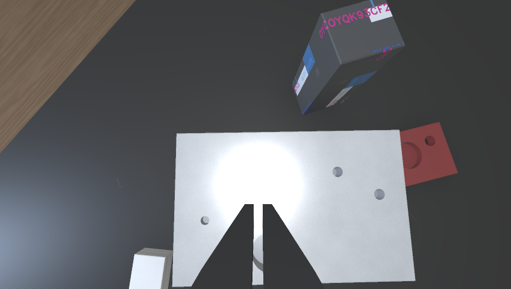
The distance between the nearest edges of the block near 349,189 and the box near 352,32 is 1 inch.
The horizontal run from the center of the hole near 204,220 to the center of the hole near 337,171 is 4 inches.
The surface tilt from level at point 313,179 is 0 deg.
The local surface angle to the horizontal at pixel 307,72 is 90 deg.
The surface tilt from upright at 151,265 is 90 deg.
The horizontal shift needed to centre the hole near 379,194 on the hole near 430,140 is 4 inches.
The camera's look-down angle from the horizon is 81 deg.
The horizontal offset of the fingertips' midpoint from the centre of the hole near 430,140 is 7 inches.
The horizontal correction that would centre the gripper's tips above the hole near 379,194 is 3 inches.
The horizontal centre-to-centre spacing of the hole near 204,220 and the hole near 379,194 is 5 inches.
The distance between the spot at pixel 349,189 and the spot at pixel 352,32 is 4 inches.
